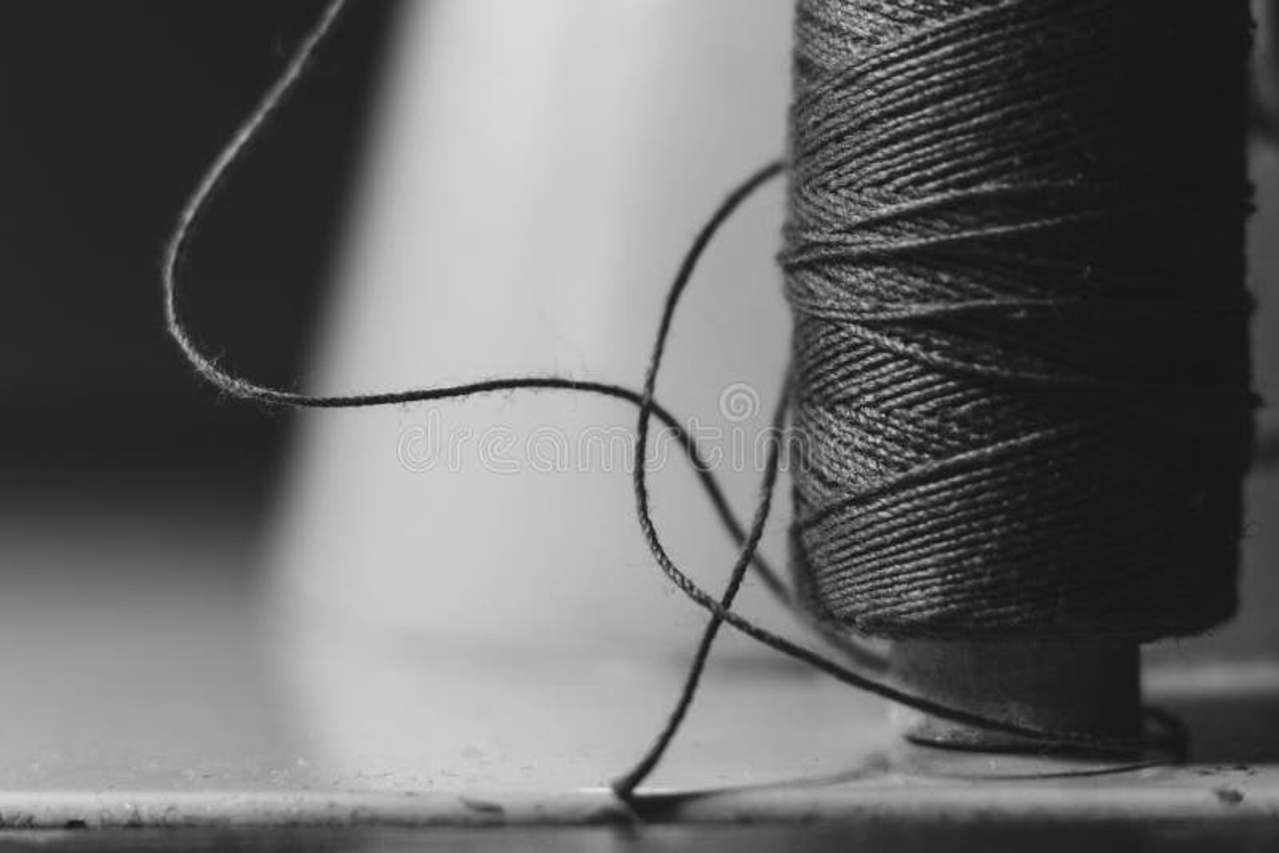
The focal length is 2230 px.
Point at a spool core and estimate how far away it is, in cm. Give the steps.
Position in the image: (1020, 689)
Edges: (892, 676), (1139, 692)
Apparent size = √((1139 - 892)² + (692 - 676)²) = 248 px
Real size ≈ 1.4 cm
Depth = focal length × real size / apparent size = 2230 × 1.4 / 248 = 12.6 cm
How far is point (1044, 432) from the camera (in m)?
0.12
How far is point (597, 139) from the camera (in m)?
0.16
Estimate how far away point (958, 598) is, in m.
0.12
